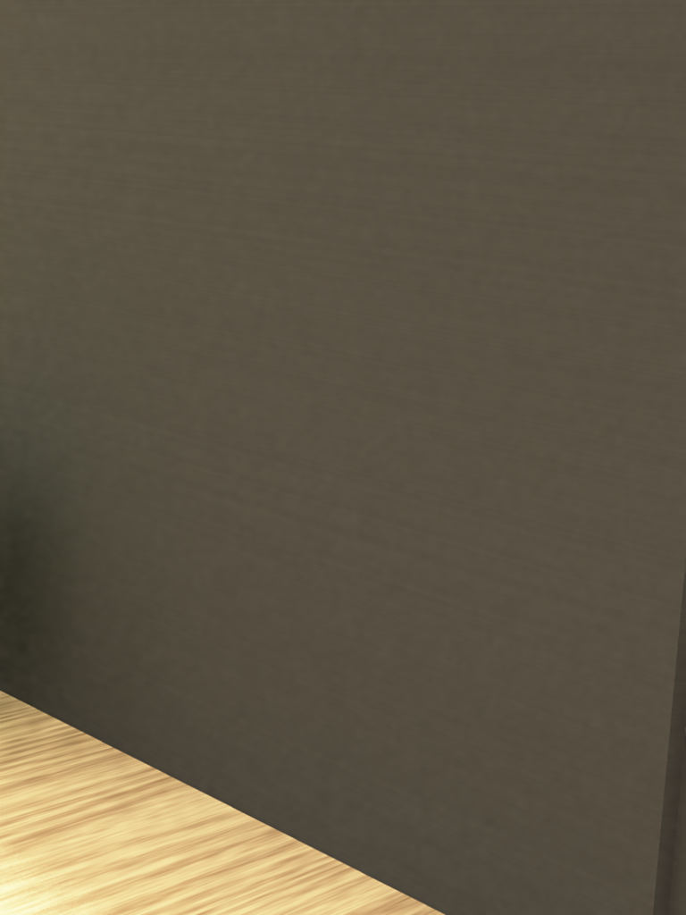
Prompt: distance from camera to pixel 313,492?
Response: 22.7 in

Prompt: What's farther from the viewpoint: pixel 673,440 or pixel 246,735?
Response: pixel 246,735

Prompt: How far does the camera sit from pixel 30,705?
Response: 27.4 in

Prompt: Give the depth of pixel 261,374 relative to the camera.
Response: 23.5 in

Prompt: How much farther from the viewer is pixel 227,637 than pixel 597,38?
Response: 4.5 in

Prompt: Estimate how far pixel 246,735 lies from pixel 313,492 in the physical scene.
Response: 2.4 in

